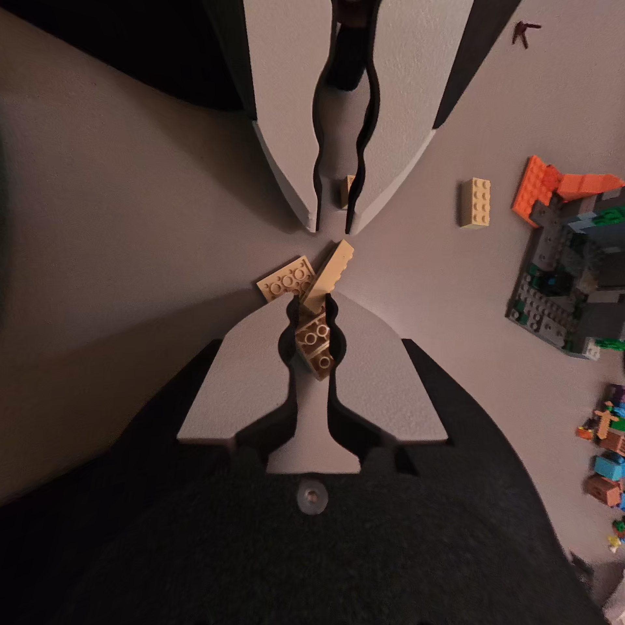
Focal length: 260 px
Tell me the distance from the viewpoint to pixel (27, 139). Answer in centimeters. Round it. 11 cm
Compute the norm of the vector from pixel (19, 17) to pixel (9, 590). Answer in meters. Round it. 0.23 m
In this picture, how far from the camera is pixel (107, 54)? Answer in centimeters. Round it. 12 cm
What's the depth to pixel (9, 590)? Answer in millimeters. 101 mm
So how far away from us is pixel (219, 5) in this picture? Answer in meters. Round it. 0.08 m
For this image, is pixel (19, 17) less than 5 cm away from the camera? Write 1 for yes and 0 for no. 0
